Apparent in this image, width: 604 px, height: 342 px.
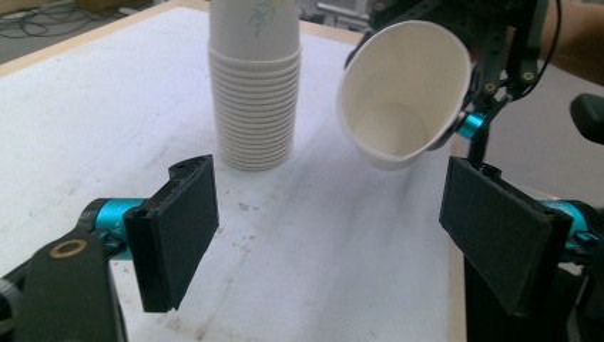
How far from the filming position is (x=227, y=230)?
0.23 metres

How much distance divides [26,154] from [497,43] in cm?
38.2

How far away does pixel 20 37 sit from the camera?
1.76 metres

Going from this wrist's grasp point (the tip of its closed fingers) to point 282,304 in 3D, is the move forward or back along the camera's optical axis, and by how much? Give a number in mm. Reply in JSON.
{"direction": "forward", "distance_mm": 84}

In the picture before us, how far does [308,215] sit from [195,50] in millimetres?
333

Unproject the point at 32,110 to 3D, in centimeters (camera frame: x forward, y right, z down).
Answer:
(31.7, -27.9, -6.2)

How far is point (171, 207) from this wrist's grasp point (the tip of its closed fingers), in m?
0.06

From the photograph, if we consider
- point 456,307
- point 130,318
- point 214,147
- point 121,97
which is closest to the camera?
point 130,318

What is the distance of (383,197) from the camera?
0.896 feet

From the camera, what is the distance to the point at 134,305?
0.619 ft

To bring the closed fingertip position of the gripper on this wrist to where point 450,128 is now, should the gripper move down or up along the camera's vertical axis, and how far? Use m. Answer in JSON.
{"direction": "up", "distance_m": 0.033}

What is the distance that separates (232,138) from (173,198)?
191mm

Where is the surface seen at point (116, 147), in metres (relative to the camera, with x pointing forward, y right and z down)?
(0.288, -0.174, -0.022)

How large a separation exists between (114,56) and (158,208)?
17.43 inches

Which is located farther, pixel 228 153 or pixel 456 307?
pixel 228 153

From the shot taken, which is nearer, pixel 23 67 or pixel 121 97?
pixel 121 97

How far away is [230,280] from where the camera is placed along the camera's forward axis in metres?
0.21

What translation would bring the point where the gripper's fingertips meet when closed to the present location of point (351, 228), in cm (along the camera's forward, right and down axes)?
(13.2, 2.9, 3.8)

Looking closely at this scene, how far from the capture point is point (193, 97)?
36.0cm

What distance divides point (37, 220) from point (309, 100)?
28.3cm

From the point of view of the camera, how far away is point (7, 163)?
26.3cm

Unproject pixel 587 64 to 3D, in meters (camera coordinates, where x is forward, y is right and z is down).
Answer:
(0.269, 0.250, -0.093)

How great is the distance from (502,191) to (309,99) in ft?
1.05

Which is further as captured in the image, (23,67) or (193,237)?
(23,67)

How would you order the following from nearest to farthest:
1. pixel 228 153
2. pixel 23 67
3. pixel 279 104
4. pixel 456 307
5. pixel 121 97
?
pixel 456 307 → pixel 279 104 → pixel 228 153 → pixel 121 97 → pixel 23 67

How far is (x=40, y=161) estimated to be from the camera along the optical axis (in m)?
0.27

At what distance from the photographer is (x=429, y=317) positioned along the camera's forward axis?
0.658 feet
